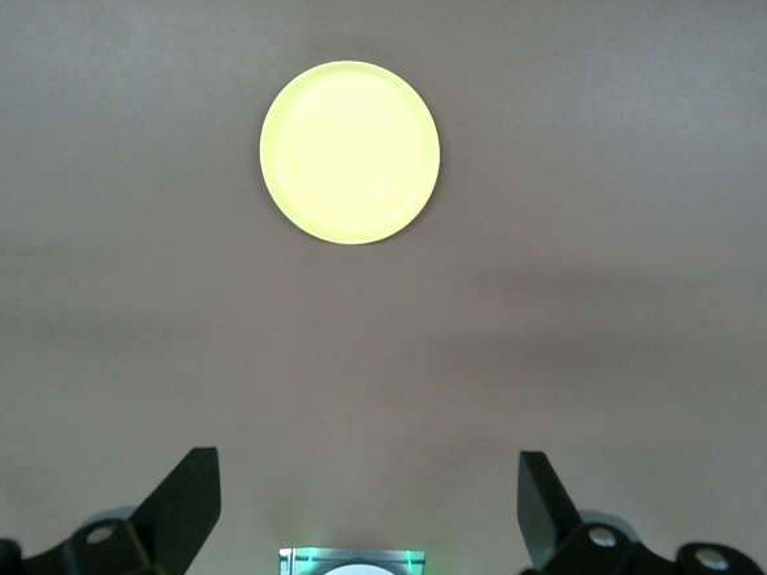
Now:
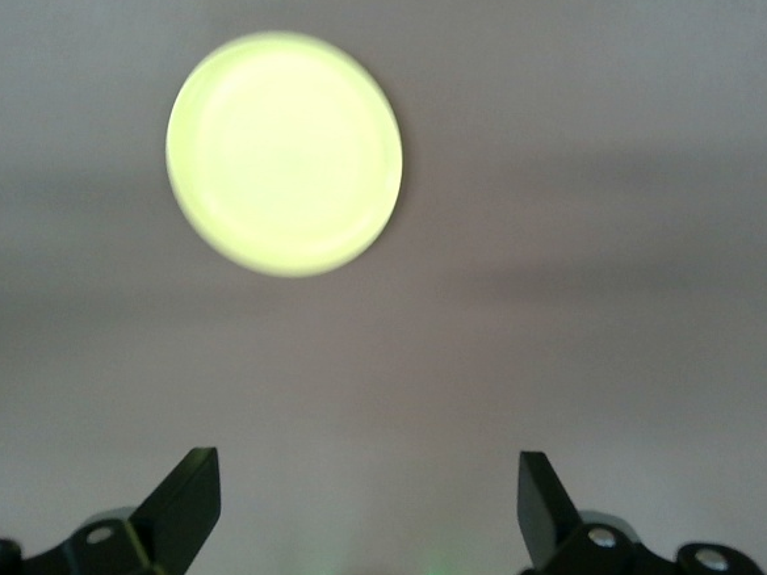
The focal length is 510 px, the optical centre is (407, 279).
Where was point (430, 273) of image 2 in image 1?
[445, 262]
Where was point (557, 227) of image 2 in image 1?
[547, 237]
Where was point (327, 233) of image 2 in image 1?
[371, 218]
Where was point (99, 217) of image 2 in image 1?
[189, 181]
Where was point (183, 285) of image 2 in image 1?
[244, 247]
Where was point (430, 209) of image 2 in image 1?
[452, 210]
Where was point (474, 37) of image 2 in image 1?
[502, 87]
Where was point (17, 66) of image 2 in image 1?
[158, 57]
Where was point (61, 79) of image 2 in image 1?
[188, 71]
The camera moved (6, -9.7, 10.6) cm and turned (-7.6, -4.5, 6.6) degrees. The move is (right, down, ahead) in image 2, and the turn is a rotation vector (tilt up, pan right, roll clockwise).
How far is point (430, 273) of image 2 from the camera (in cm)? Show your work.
In image 1: (445, 262)
Lens distortion: small
With the camera's turn undone = (445, 262) rotated by (7.6, 4.5, -6.6) degrees = (480, 186)
Shift in y = 186 - 273 = -87 px
Pixels from centre = 186 - 279 = -93 px
Depth = (focal length * move down - pixels from centre * move ahead) / shift = (510 * (-9.7) - (-93) * 10.6) / (-87) = (-4947 - (-985.8)) / (-87) = -3961.2 / (-87) = 45.5 cm
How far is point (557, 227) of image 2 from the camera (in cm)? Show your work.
In image 1: (547, 237)
Lens distortion: small
With the camera's turn undone = (547, 237) rotated by (7.6, 4.5, -6.6) degrees = (585, 147)
Shift in y = 147 - 227 = -80 px
Pixels from centre = 147 - 279 = -132 px
Depth = (focal length * move down - pixels from centre * move ahead) / shift = (510 * (-9.7) - (-132) * 10.6) / (-80) = (-4947 - (-1399.2)) / (-80) = -3547.8 / (-80) = 44.3 cm
